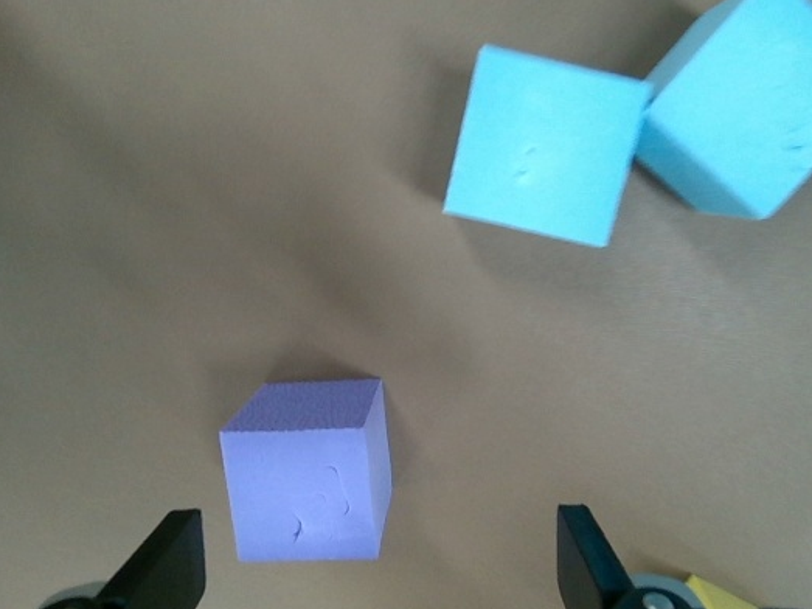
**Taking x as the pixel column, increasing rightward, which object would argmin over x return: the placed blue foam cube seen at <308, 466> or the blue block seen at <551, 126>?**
the placed blue foam cube

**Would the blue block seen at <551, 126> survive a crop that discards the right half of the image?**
no

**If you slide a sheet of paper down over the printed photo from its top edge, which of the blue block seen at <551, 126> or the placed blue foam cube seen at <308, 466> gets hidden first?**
the blue block

